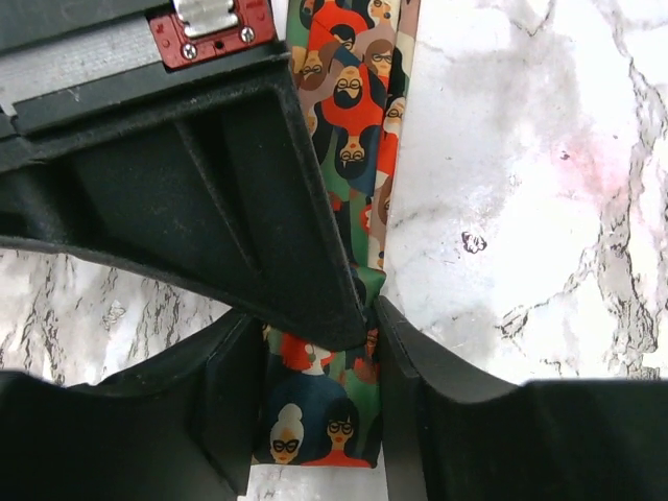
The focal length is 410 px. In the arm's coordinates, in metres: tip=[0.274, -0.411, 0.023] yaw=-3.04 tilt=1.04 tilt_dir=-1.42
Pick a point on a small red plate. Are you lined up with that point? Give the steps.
Small red plate: at (232, 40)
Where the gripper would land if lowered straight down: (319, 307)
Offset right in the image ≈ -0.005 m
Offset up in the image ≈ 0.043 m
Image right, in the arm's axes = (cos(yaw), sin(yaw)) = (cos(-3.04), sin(-3.04)) = (-0.995, -0.101)
Image up, in the arm's axes = (-sin(yaw), cos(yaw)) = (0.101, -0.995)
Move = offset right * image right + offset up * image up = -0.005 * (-0.995, -0.101) + 0.043 * (0.101, -0.995) = (0.009, -0.042) m
Goal = tip + move = (0.274, -0.411) + (0.009, -0.042) = (0.283, -0.453) m
Length of the move = sqrt(0.009^2 + (-0.042)^2) = 0.043 m
Lined up (within 0.02 m)? 0.043 >= 0.02, so no
